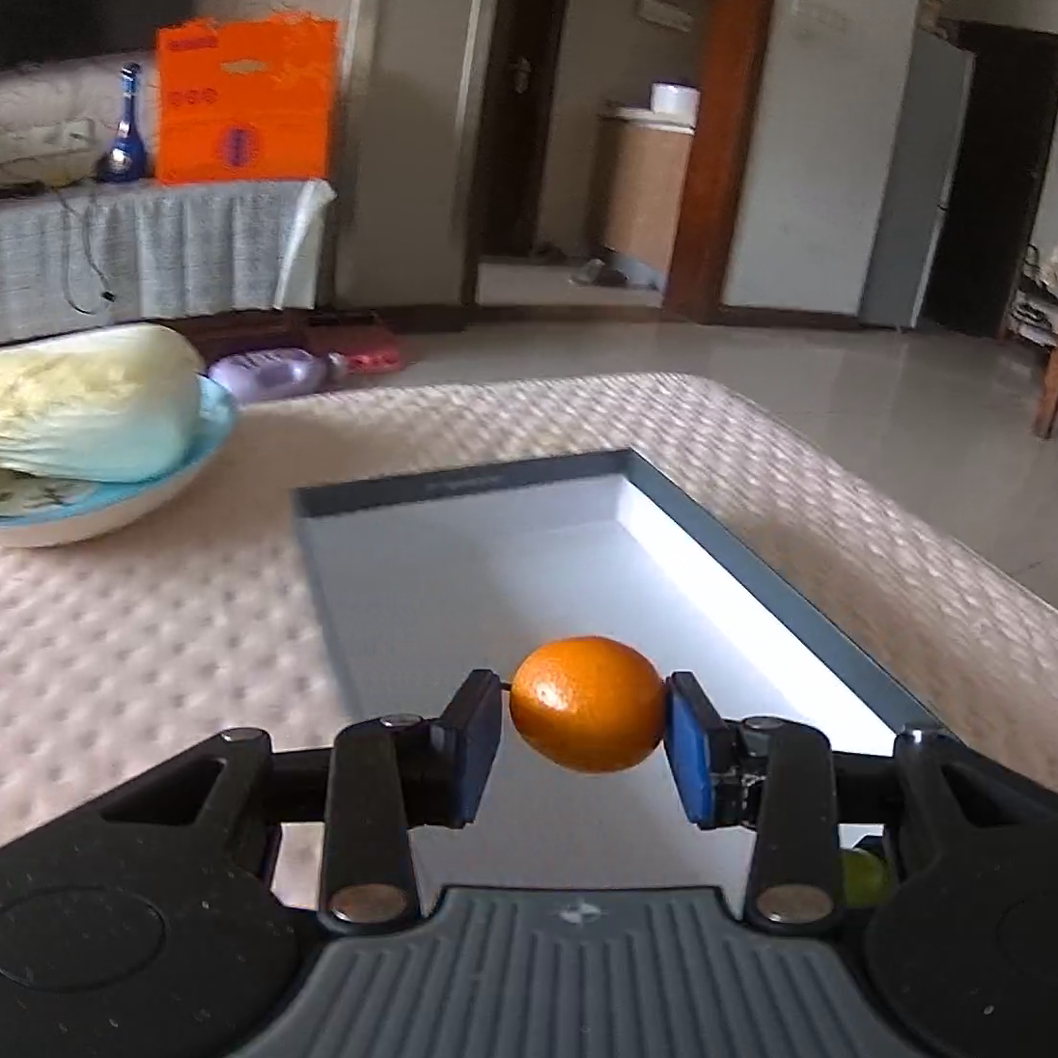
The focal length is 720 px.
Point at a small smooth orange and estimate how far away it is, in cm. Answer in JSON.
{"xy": [587, 701], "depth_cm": 13.6}
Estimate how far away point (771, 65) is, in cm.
219.4
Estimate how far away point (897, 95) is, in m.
2.48
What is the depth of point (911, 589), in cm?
36.9
